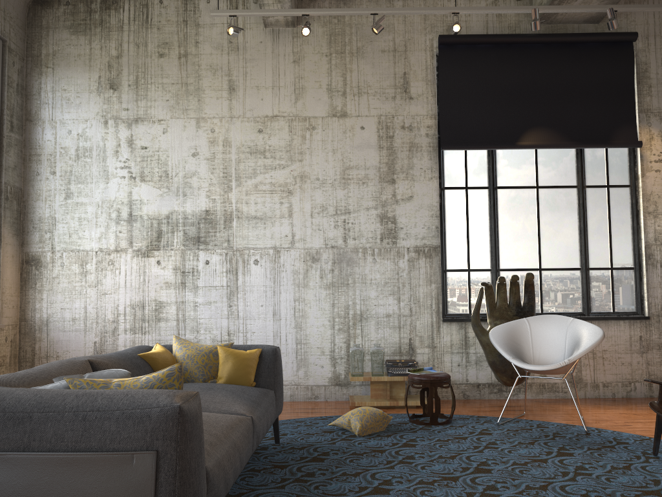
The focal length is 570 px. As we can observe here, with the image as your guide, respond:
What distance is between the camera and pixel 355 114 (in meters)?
7.18

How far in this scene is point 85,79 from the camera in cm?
722

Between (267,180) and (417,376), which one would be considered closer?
(417,376)

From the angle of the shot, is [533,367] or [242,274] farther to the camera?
[242,274]

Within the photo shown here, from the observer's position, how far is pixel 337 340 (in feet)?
22.9

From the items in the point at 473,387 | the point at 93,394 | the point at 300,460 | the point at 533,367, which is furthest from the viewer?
the point at 473,387

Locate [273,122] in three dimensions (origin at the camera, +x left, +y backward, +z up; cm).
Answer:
(72, -717, 180)

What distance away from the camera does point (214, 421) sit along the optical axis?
3.05 m

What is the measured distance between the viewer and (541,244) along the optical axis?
23.5 ft

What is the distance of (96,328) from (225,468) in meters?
5.00

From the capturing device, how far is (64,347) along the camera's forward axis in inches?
275

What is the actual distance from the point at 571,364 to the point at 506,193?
104 inches

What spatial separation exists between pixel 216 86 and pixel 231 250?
82.0 inches

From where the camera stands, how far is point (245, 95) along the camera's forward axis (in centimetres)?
720

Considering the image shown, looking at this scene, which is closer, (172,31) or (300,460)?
(300,460)

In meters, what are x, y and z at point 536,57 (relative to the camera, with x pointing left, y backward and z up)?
(-2.58, -7.18, 2.62)

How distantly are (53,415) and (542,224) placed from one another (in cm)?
639

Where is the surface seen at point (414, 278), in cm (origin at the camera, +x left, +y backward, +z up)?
(-103, -703, -14)

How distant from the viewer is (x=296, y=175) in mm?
7124

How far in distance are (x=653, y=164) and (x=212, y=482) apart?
22.6 feet

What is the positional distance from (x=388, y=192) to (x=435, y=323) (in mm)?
1709

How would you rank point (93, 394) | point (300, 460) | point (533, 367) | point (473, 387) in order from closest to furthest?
1. point (93, 394)
2. point (300, 460)
3. point (533, 367)
4. point (473, 387)

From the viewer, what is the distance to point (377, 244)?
7062mm
